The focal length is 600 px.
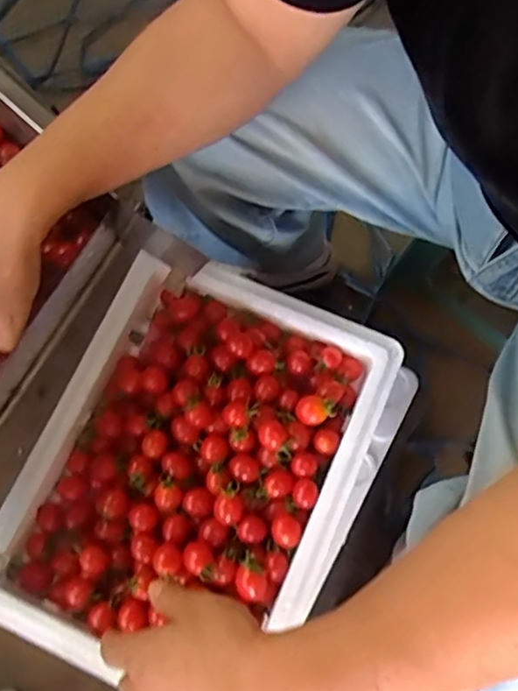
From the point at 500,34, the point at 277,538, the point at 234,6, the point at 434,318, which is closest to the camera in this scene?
the point at 500,34

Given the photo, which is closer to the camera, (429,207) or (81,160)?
(81,160)

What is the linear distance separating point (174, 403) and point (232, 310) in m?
0.108

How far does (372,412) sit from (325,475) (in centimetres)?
6.8

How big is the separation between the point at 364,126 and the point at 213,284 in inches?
7.18

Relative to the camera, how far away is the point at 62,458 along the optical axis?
0.527 metres

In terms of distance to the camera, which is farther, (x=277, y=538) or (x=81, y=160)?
(x=277, y=538)

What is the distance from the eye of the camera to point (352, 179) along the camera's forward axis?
51.2 cm

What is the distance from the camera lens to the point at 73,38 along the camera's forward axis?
101.5 centimetres

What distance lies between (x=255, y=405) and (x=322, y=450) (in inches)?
2.75

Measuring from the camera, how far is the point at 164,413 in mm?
529

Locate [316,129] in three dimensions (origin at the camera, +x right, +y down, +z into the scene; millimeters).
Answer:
(45, -172, 472)

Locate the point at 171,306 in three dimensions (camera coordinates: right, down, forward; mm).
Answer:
(-83, -37, 561)

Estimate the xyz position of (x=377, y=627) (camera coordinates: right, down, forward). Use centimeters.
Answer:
(5.8, 13.8, 29.5)

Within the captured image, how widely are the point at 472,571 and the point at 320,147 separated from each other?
13.18 inches

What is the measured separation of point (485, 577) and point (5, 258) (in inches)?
13.41

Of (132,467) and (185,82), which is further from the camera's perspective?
(132,467)

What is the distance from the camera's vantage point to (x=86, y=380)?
1.726ft

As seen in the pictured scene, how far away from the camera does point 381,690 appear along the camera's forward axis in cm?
27.6

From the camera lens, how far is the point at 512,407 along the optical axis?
17.56 inches

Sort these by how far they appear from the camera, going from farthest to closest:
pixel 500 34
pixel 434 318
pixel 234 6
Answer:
pixel 434 318 > pixel 234 6 > pixel 500 34

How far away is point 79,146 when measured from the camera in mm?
394

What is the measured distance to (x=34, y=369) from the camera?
1.634 ft
